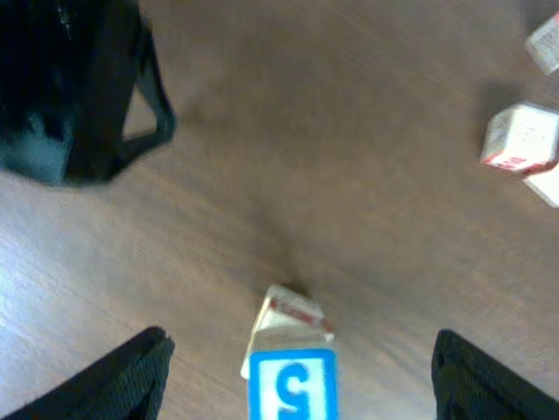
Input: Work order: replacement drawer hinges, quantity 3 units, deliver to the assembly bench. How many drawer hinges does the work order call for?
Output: The work order calls for 3 units.
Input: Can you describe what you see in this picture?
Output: Two dark gripper fingers reach over a brown wooden surface with a black mug-like object at the upper left, a blue and white piece marked with a curved symbol near the bottom, and small white and red boxes or blocks at the right.
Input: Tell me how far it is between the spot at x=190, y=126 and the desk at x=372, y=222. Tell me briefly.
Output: Straight line: 13.4 cm.
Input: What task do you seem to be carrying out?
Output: Picking up or placing a small block
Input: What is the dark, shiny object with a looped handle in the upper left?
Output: It looks like a black mug or cup.
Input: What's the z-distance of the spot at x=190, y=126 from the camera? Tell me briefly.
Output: About 25.0 cm.
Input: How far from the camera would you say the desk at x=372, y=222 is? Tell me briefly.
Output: Close to 24.6 cm.
